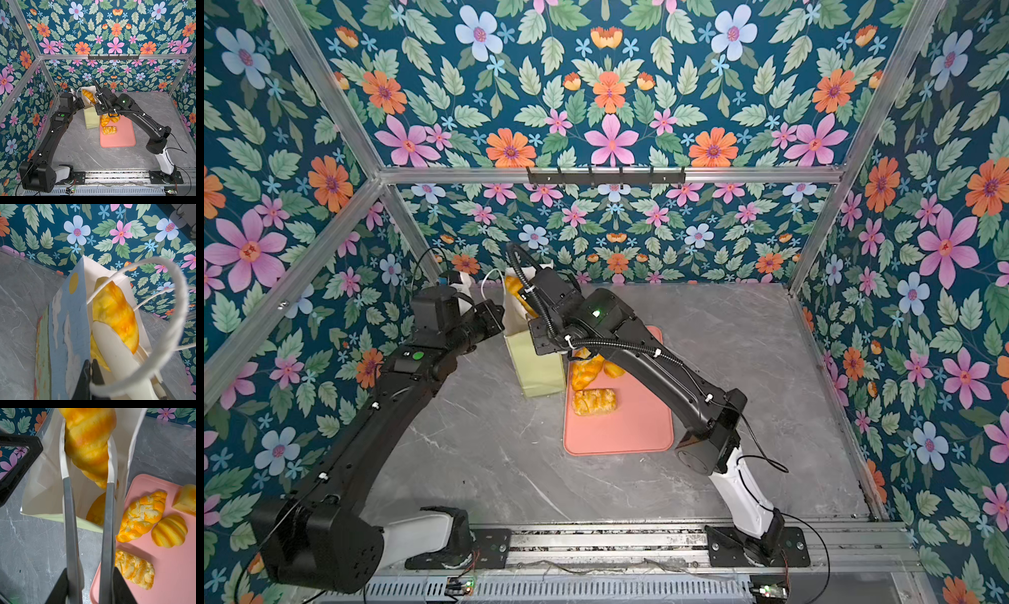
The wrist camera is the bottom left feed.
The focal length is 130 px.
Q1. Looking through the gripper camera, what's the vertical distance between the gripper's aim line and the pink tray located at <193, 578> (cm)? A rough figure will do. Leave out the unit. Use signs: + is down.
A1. +21

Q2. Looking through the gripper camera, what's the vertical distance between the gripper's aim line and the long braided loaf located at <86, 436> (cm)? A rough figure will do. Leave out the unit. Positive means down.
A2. -9

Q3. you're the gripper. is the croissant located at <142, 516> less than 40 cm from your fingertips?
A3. Yes

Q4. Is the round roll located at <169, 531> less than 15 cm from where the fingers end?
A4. No

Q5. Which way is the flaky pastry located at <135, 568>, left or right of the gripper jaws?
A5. right

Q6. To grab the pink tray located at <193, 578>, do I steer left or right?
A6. right

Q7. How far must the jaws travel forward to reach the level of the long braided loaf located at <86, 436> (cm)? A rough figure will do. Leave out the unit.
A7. 8

